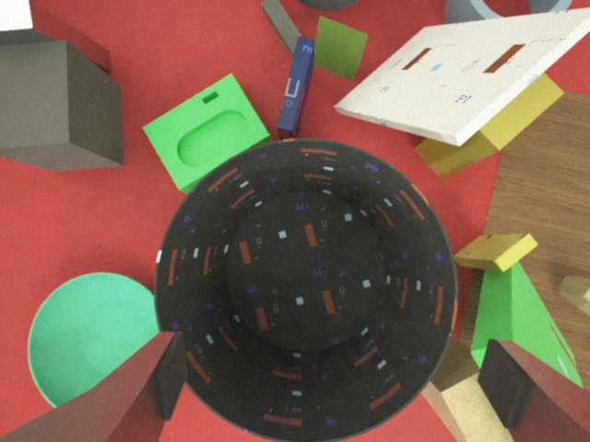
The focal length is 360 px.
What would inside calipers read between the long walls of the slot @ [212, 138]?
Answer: 3.5 cm.
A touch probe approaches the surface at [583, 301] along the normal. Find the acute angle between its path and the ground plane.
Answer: 2 deg.
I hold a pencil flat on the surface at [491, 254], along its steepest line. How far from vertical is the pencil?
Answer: 0 deg.
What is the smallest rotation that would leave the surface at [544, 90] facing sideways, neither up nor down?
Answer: 90 deg.
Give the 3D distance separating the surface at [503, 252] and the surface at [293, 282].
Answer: 17.8 cm.
